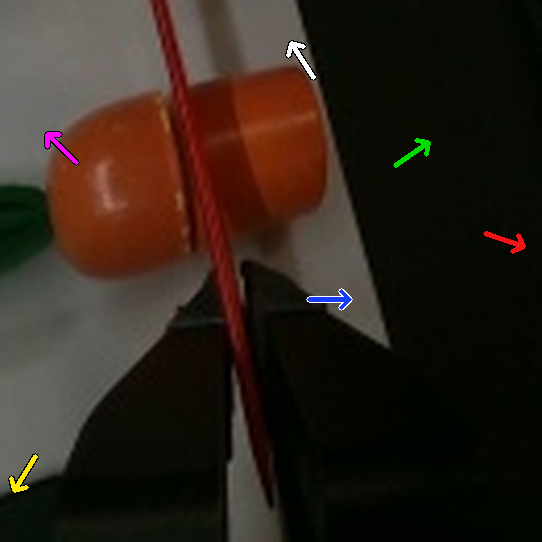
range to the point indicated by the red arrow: 22.6 cm
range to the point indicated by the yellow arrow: 18.1 cm
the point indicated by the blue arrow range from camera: 21.1 cm
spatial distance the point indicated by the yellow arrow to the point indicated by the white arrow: 13.7 cm
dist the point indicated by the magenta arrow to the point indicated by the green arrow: 12.7 cm
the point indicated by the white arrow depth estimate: 22.1 cm
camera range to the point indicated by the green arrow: 22.6 cm
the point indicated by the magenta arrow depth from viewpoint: 19.9 cm
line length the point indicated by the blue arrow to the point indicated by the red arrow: 6.4 cm
